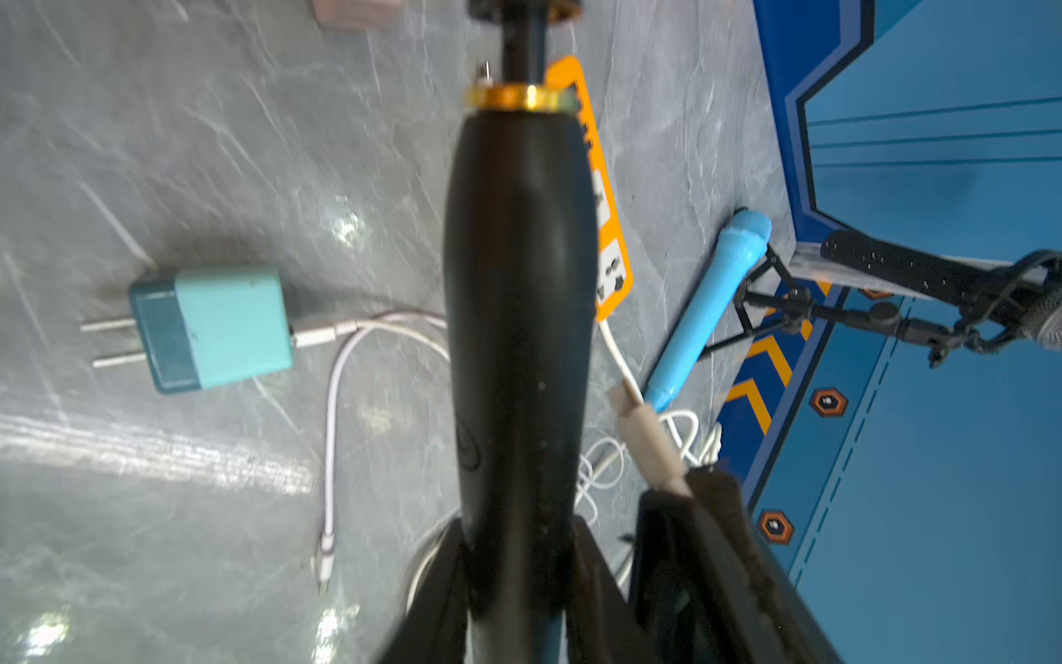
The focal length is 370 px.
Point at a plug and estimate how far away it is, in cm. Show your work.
Pixel: (208, 319)
Endpoints: (176, 272), (195, 390)
Span in the image = sqrt((195 - 176)^2 + (390 - 272)^2) = 120 px
Physical span: about 4.1 cm
Distance from the camera = focal length * physical span / span in the image = 370 * 4.1 / 120 = 12.6 cm
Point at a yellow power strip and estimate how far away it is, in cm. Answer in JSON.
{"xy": [566, 72], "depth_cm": 20.6}
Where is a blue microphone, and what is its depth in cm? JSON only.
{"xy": [746, 233], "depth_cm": 39.9}
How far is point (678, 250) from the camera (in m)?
0.39
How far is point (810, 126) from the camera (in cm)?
47.9
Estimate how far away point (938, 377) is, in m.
0.51
